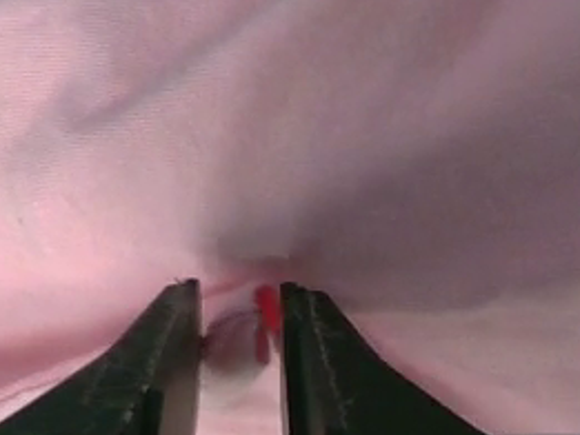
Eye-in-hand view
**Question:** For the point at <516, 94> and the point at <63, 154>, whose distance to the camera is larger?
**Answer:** the point at <63, 154>

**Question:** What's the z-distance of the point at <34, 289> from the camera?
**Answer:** 18.8 centimeters

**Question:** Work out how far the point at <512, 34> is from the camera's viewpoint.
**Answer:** 11.0 centimeters

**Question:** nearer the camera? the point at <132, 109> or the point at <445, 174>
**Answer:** the point at <445, 174>

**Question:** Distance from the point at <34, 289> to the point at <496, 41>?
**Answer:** 11.9 centimeters

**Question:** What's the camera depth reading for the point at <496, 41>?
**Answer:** 11.2 centimeters

